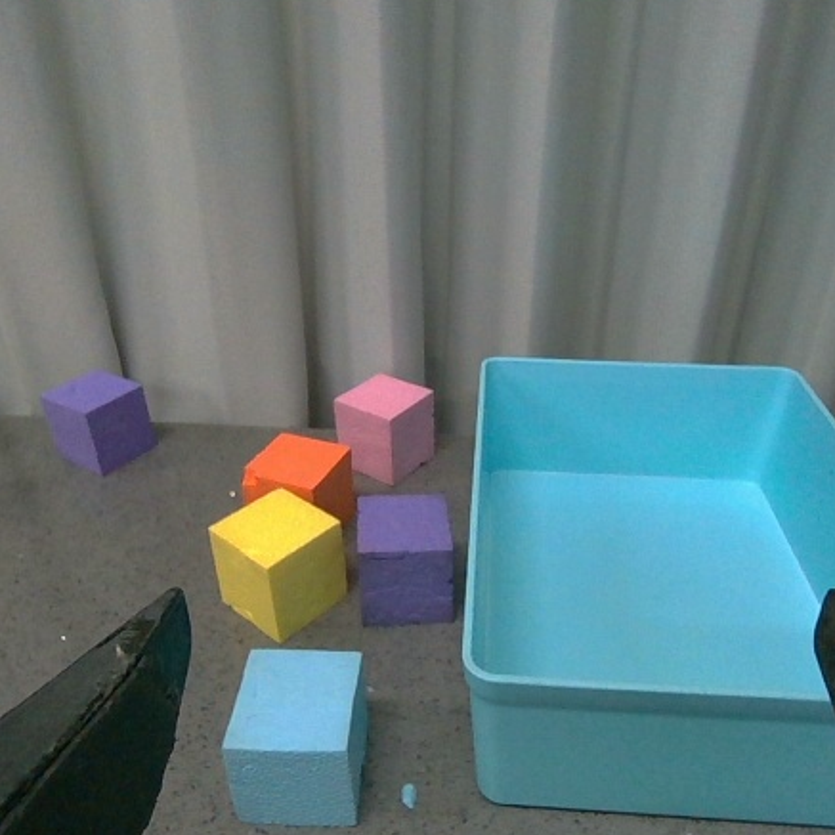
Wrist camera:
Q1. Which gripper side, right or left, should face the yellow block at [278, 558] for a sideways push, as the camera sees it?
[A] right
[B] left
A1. [B] left

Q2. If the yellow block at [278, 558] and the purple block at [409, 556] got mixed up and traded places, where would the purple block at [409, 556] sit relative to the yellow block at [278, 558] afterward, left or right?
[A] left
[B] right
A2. [A] left

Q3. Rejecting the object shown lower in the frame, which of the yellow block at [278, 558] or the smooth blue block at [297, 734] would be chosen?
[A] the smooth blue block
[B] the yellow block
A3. [B] the yellow block

